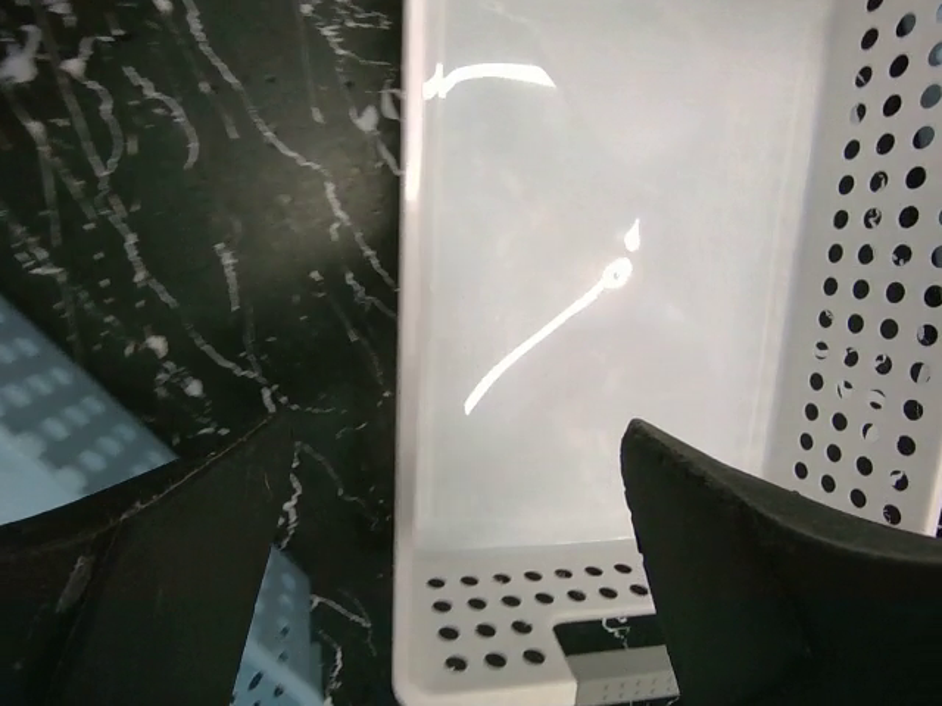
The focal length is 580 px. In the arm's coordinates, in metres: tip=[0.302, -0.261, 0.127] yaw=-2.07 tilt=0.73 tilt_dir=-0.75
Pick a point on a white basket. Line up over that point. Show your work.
White basket: pixel (671, 205)
Where the gripper would land: (406, 361)
Error right in the image ≈ 0.121 m
Error up in the image ≈ 0.067 m
Image right, in the arm's axes = (cos(yaw), sin(yaw)) = (cos(-2.07), sin(-2.07)) = (-0.479, -0.878)
Image up, in the arm's axes = (-sin(yaw), cos(yaw)) = (0.878, -0.479)
Move = error right * image right + error up * image up = 0.121 * (-0.479, -0.878) + 0.067 * (0.878, -0.479) = (0.001, -0.138) m
New position = tip + move = (0.302, -0.261) + (0.001, -0.138) = (0.303, -0.399) m
Length of the move = sqrt(0.001^2 + (-0.138)^2) = 0.138 m
Lined up before moving (within 0.02 m)? 0.138 >= 0.02, so no
